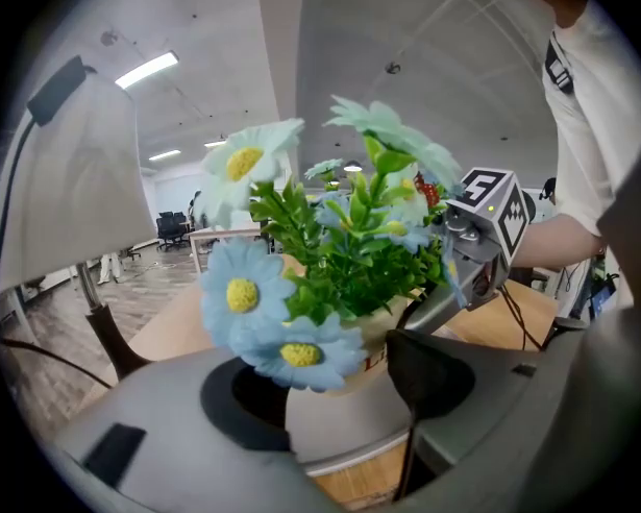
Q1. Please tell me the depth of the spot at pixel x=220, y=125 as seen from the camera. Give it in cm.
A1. About 317.2 centimetres

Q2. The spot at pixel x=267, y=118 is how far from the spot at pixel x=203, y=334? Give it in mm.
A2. About 4935 millimetres

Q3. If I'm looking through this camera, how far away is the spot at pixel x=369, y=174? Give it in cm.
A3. About 577.8 centimetres

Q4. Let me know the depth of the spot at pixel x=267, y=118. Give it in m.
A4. About 3.231 metres

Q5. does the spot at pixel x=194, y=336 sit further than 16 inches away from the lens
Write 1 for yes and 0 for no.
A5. 0

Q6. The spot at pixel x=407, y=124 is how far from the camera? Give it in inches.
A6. About 113.3 inches

